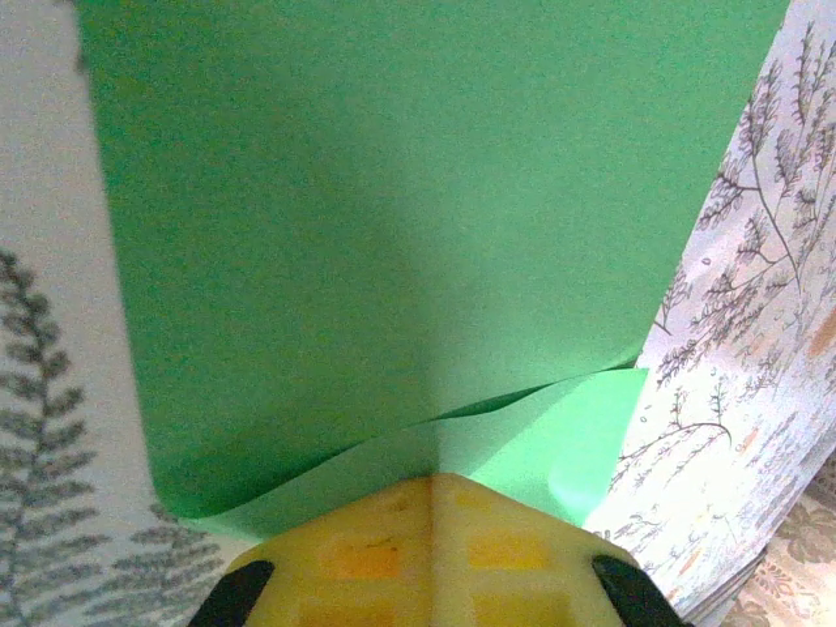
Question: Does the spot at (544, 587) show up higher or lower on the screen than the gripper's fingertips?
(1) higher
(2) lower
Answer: (2) lower

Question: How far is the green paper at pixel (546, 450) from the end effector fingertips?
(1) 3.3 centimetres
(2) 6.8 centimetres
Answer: (1) 3.3 centimetres

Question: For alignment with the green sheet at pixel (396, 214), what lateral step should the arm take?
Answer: 0.5 centimetres left

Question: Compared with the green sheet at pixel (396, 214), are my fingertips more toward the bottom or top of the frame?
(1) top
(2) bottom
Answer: (2) bottom

